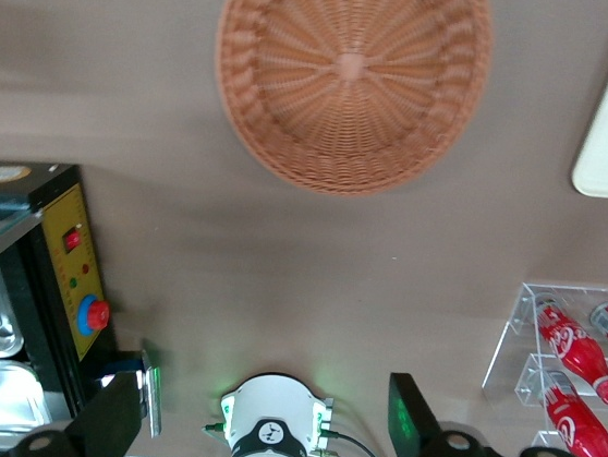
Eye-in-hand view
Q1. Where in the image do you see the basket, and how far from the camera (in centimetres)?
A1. (353, 74), 50.3 cm

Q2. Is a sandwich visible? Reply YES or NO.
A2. NO

